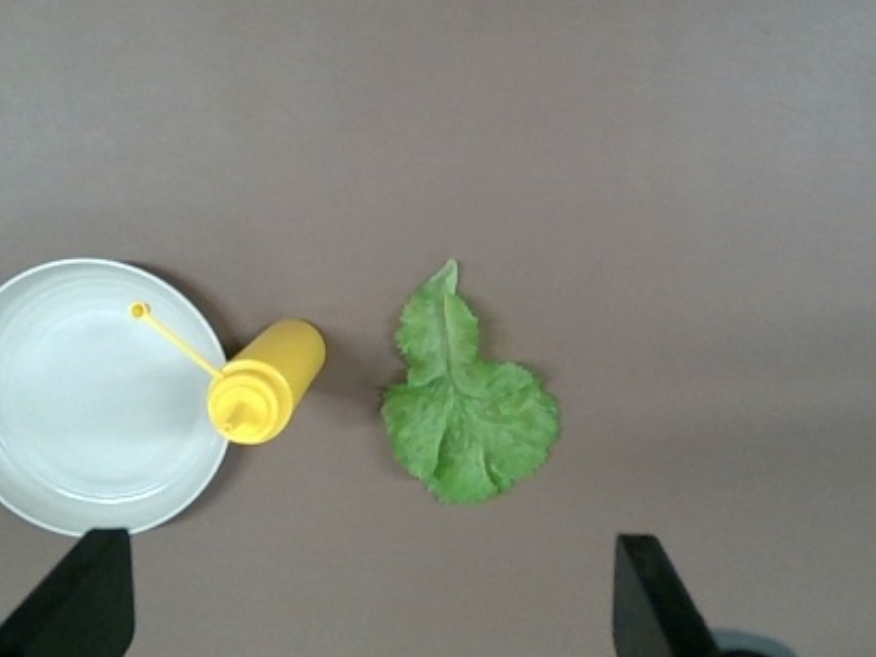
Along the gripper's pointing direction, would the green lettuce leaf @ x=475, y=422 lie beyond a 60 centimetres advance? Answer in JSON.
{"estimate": false}
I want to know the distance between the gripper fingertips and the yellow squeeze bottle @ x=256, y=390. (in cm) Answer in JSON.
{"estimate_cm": 28.7}
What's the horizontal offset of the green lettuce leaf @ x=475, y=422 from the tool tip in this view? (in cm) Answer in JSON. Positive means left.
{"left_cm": -4.3}
